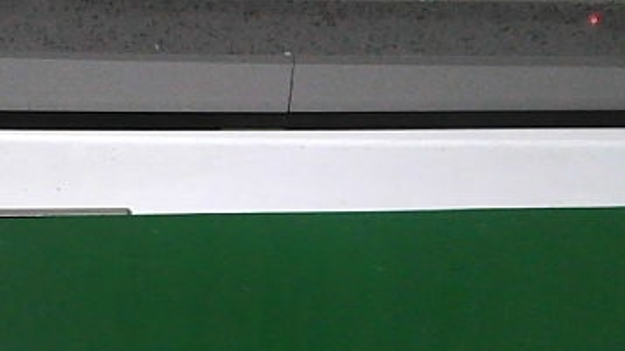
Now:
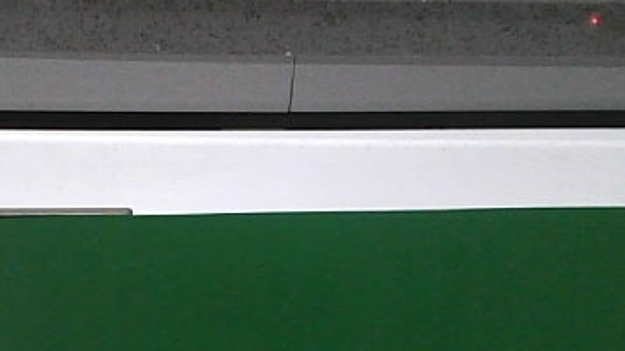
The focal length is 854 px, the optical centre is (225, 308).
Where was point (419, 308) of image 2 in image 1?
[419, 308]
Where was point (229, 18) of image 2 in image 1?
[228, 18]
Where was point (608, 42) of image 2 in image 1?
[608, 42]
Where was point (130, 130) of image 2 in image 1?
[129, 130]
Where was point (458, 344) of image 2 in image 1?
[458, 345]
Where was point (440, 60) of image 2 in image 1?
[440, 60]
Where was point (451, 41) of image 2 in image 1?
[451, 40]
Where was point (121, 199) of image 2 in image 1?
[120, 200]
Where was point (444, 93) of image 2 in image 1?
[444, 93]
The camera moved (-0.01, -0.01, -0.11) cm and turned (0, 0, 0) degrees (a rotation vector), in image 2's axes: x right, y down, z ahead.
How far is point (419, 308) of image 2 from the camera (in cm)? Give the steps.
Match in image 1: (419, 308)
Lens distortion: small
With the camera's turn undone = (419, 308) rotated by (0, 0, 0) degrees = (419, 308)
Shift in x = 419 - 419 = 0 px, too small to triangulate
Depth by eye: about 37.4 cm
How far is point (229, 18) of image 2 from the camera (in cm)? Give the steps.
Match in image 1: (228, 18)
Lens distortion: small
With the camera's turn undone = (228, 18) rotated by (0, 0, 0) degrees = (228, 18)
Shift in x = 228 - 229 = -1 px, too small to triangulate
Depth by eye: about 53.4 cm
